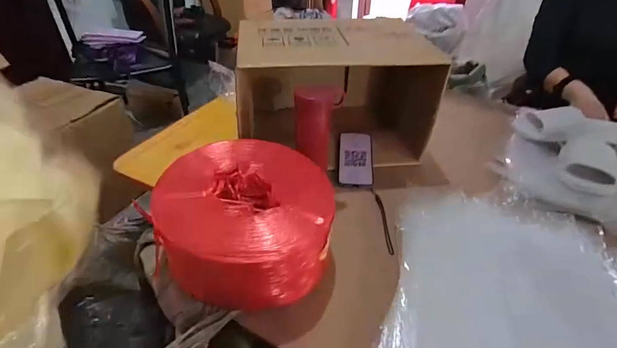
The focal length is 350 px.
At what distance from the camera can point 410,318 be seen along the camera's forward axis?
0.488 meters

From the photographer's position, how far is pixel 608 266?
596mm

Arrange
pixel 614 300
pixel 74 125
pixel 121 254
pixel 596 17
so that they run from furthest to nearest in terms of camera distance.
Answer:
pixel 74 125
pixel 596 17
pixel 121 254
pixel 614 300

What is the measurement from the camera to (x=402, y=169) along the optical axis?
0.831m

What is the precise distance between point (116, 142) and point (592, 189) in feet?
5.690

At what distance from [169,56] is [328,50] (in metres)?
1.749

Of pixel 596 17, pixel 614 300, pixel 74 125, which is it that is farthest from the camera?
pixel 74 125

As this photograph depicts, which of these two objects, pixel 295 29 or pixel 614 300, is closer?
pixel 614 300

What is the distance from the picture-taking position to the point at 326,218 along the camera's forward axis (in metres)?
0.521

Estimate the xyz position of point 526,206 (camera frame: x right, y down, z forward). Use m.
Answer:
(0.427, 0.063, 0.690)

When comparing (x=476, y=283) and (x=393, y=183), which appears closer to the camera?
(x=476, y=283)

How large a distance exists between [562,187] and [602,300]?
1.073 ft

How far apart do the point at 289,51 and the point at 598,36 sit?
121.4 centimetres

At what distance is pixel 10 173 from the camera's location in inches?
14.00

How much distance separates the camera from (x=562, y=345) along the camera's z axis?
48.1 cm

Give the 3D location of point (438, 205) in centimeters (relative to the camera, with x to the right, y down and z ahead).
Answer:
(24.2, 5.8, 65.7)

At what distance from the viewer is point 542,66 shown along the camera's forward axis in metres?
1.174

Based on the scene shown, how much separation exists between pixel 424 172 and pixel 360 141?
0.540 feet

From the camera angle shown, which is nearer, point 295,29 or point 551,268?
point 551,268

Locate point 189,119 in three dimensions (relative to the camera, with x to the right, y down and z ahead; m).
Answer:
(-0.348, -0.158, 1.030)

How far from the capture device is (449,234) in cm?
63.6

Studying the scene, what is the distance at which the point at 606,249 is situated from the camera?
0.611 m

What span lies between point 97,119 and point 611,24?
2.001 metres
